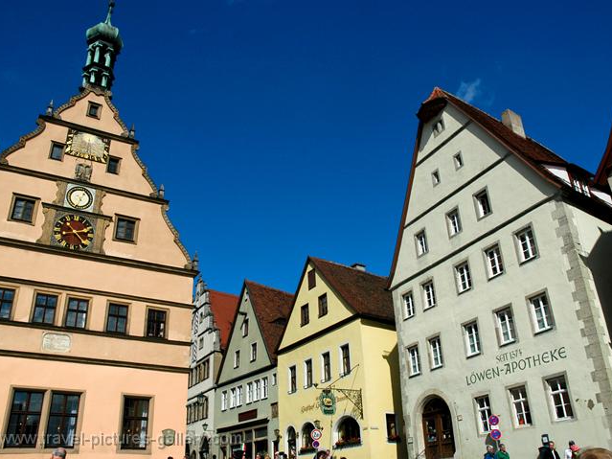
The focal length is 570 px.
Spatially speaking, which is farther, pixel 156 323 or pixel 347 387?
pixel 347 387

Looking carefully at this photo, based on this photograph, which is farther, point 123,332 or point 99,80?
point 99,80

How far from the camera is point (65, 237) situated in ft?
71.8

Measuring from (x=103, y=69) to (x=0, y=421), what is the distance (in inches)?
654

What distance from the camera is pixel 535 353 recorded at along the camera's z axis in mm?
18534

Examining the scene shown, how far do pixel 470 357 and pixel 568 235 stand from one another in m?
5.84

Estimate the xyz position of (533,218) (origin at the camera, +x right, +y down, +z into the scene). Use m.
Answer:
(8.01, -0.37, 19.98)

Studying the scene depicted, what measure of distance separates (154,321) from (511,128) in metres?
18.8

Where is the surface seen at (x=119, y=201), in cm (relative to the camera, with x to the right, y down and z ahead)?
(-768, -114, 2375)

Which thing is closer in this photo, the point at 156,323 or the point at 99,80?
the point at 156,323

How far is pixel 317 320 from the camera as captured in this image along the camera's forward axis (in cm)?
3085

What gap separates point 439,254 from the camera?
2406 cm

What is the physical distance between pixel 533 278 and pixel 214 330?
26.8m

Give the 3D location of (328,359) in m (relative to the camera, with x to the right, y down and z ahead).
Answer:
(1.17, 6.63, 29.15)

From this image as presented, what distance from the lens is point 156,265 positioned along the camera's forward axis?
23.4m

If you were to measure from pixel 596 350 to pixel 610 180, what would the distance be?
520 centimetres

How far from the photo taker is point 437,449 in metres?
22.2

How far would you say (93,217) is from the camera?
2284cm

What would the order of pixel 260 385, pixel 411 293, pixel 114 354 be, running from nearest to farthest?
pixel 114 354 < pixel 411 293 < pixel 260 385

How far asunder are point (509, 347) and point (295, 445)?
14394 mm

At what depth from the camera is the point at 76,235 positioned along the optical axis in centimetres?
2217

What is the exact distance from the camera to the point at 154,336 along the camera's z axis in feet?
73.2

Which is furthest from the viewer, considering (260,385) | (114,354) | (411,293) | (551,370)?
(260,385)
